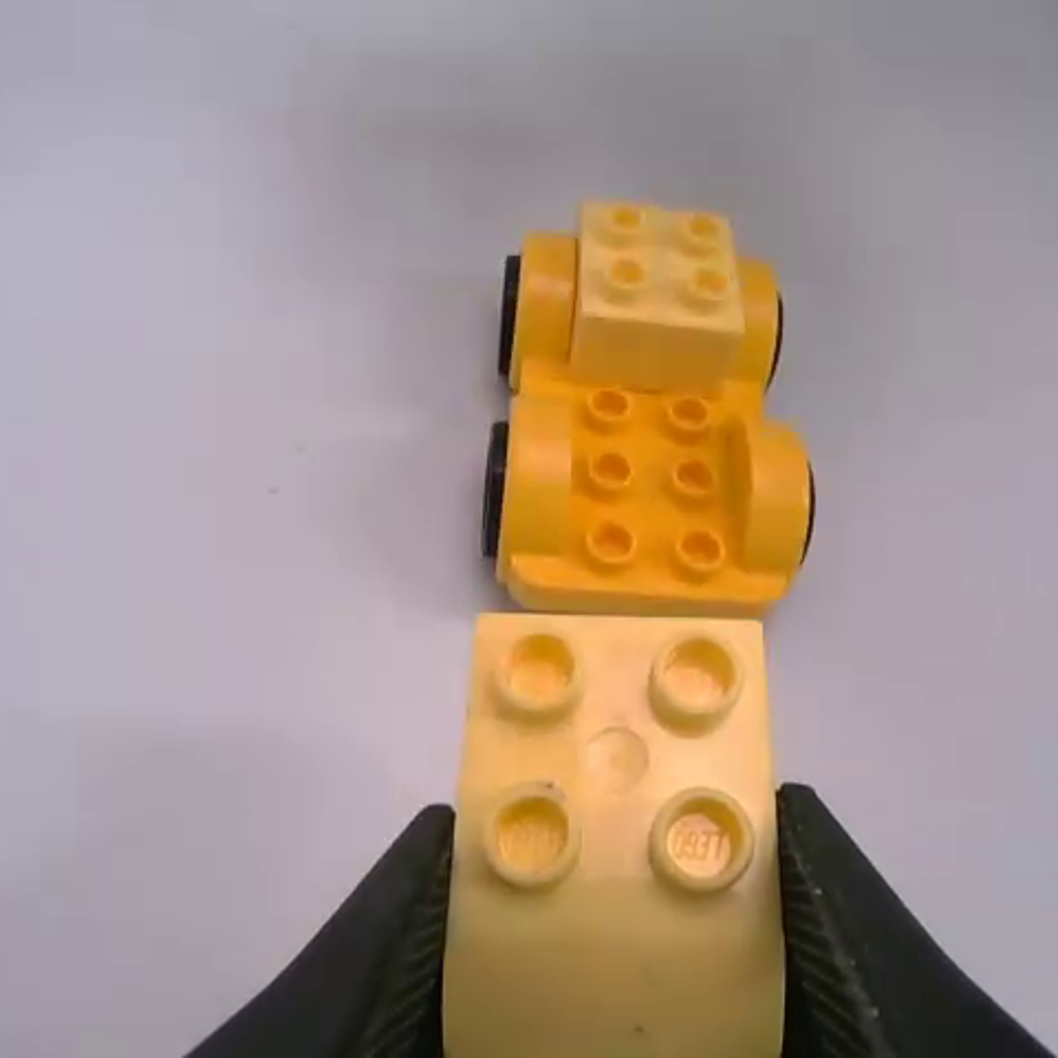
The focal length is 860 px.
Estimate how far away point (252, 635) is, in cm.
15.9
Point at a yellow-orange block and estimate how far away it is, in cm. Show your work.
Location: (616, 869)
Endpoints: (455, 836), (774, 836)
Size in pixels = 774 - 455 = 319 px
Real size ≈ 3.1 cm
Distance from the camera = focal length × real size / size in pixels = 860 × 3.1 / 319 = 8.4 cm
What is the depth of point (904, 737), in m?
0.168
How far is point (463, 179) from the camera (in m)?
0.237
